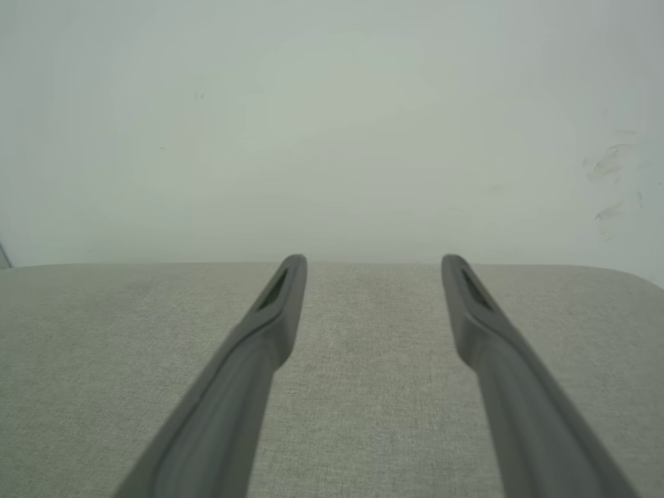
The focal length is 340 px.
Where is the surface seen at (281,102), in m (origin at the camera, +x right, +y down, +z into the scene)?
(-0.090, -0.267, 0.617)

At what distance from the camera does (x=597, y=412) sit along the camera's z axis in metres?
0.229

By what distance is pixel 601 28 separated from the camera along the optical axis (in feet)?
1.504

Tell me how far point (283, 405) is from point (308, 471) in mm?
56

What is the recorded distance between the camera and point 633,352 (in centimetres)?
27.9

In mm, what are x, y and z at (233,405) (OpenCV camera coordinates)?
(-19, 31, 67)

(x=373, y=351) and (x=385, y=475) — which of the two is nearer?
(x=385, y=475)

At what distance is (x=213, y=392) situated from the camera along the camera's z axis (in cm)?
6.8

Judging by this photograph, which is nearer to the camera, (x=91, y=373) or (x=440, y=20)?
(x=91, y=373)

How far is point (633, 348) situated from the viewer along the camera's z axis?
28.2cm

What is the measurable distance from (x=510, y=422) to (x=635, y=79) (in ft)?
2.260

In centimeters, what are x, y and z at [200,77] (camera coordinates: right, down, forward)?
(-23.9, -31.5, 63.2)

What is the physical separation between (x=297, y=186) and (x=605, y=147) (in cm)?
56.3

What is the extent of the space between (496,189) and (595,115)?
0.199 m

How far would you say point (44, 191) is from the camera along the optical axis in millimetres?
816

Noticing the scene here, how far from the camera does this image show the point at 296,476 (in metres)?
0.217

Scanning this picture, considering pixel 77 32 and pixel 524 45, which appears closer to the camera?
pixel 524 45

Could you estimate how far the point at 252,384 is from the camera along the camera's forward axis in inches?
2.88

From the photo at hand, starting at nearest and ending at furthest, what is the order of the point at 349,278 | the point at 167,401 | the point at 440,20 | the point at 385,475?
the point at 385,475
the point at 167,401
the point at 349,278
the point at 440,20

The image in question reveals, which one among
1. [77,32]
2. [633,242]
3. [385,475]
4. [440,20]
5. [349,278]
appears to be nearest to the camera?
[385,475]

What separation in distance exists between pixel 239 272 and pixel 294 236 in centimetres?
23.4

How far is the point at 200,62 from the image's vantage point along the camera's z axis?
0.621 m

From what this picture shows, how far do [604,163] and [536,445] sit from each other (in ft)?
2.223
